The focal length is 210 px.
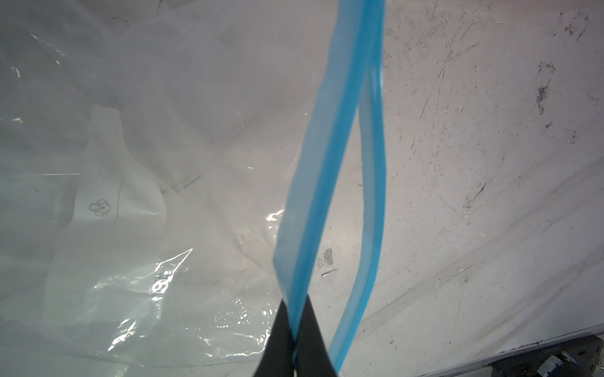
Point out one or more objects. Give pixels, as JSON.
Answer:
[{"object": "clear zip-top bag", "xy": [130, 163]}]

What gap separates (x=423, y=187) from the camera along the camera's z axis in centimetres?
22.2

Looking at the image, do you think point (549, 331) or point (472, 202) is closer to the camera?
point (472, 202)

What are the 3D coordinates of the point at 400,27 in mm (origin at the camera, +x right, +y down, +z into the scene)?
(90, -128, 184)

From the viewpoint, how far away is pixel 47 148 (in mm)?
156

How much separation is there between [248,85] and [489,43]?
0.753 ft

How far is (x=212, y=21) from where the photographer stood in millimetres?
158

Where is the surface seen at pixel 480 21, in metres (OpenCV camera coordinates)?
(0.170, -0.141, 0.196)

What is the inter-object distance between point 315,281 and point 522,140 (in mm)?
268

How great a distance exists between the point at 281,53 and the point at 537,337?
19.64 inches

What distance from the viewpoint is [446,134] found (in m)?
0.214

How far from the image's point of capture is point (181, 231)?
0.186 m

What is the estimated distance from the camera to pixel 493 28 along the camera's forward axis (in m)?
0.199

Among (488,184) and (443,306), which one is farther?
(443,306)

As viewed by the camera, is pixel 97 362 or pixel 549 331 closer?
pixel 97 362

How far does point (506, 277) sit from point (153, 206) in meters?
0.412

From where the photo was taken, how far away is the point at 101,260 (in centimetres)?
17.9

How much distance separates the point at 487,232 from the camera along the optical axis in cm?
25.2
